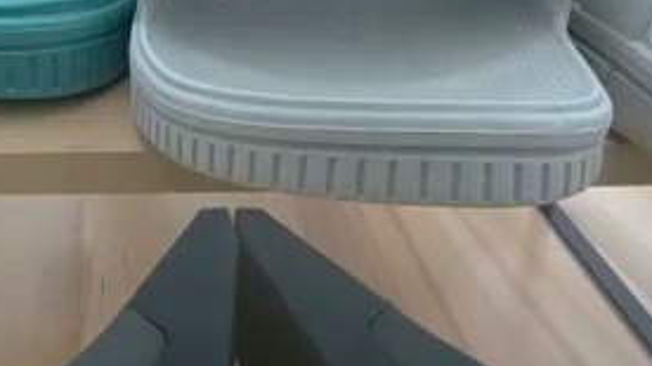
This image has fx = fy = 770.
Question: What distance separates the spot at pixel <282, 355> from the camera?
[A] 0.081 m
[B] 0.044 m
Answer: A

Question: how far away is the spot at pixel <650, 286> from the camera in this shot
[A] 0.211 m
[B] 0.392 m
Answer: B

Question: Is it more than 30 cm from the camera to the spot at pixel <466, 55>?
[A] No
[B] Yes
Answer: A

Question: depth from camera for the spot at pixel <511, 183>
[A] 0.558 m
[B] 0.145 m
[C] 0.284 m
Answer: B

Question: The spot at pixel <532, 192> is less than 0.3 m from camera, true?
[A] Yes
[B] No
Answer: A

